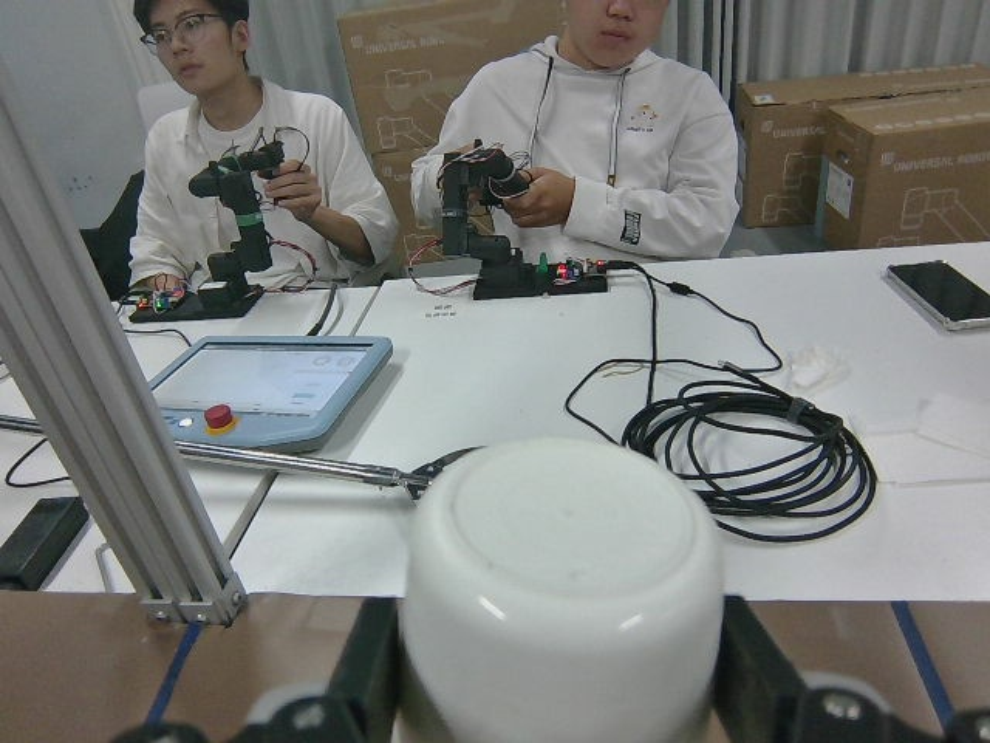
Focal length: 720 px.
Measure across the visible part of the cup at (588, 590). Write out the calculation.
Real span: about 5.5 cm
Edge pixels: (406, 590), (723, 590)
Span in pixels = 723 - 406 = 317 px
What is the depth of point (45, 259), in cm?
36.4
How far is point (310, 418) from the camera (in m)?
0.79
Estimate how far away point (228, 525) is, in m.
0.71
